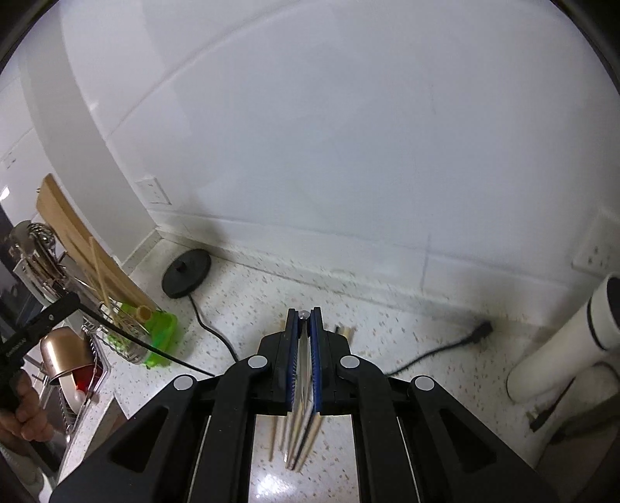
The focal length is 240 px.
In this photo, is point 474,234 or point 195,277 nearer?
point 474,234

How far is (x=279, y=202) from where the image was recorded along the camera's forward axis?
0.34 m

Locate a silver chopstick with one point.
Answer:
[304,348]

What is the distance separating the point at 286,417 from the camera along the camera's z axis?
291mm

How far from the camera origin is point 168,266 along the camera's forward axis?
630mm

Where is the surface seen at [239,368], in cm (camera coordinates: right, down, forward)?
(-2.2, 3.7, 7.2)

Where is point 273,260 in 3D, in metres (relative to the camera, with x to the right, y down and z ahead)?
(-0.062, 0.004, 0.460)

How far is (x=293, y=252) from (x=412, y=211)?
23.5cm

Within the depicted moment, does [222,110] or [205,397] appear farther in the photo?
[222,110]

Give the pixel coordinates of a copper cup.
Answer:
(66, 352)

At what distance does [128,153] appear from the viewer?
1.512ft

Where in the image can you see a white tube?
(562, 348)

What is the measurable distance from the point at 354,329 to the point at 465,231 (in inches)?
8.95

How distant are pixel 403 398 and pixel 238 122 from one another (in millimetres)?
316

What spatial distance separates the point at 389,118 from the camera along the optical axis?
0.18 metres

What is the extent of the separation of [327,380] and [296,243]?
1.107ft

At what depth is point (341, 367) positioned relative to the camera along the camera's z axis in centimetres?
7.6

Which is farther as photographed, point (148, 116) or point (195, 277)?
point (195, 277)

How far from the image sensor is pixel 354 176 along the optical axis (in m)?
0.25

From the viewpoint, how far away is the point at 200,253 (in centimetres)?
59.5
